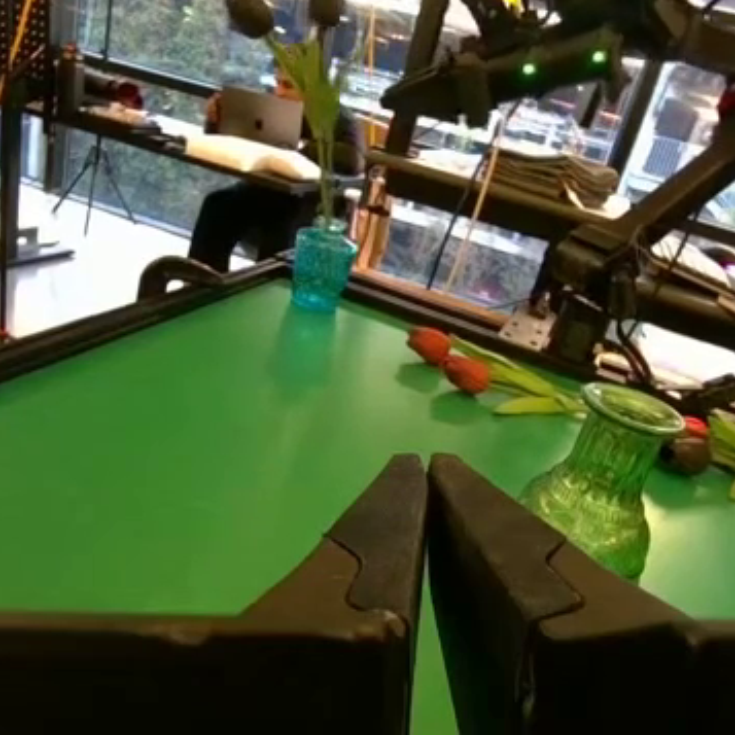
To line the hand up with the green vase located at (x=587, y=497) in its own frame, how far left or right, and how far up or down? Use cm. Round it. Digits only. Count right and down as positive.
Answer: 10, 12
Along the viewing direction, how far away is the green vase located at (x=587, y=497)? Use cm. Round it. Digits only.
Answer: 34
